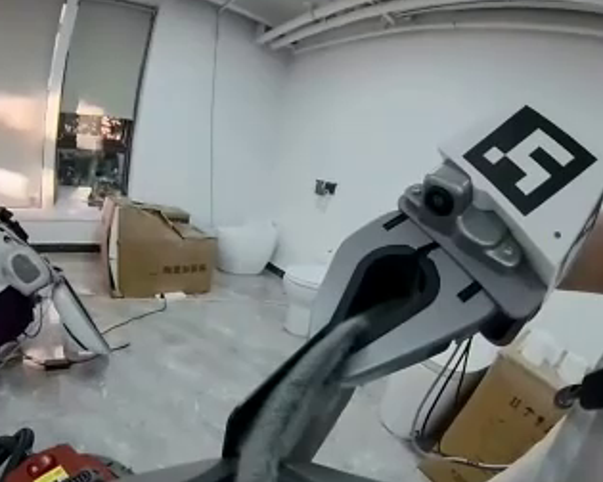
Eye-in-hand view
Now find how far pixel (56, 396) is from the vacuum cleaner at (67, 475).
Answer:
0.82 m.
From where this photo was taken, how far away is pixel (190, 289)?
Answer:
2.15 m.
how far between pixel (190, 289) and pixel (148, 58)
Answer:
2.38 m.
Could you estimate how far pixel (56, 396) is from the camera?
Answer:
0.80 m.
From the camera, how far is the vacuum cleaner at (67, 475)?
Answer:
0.29 m.
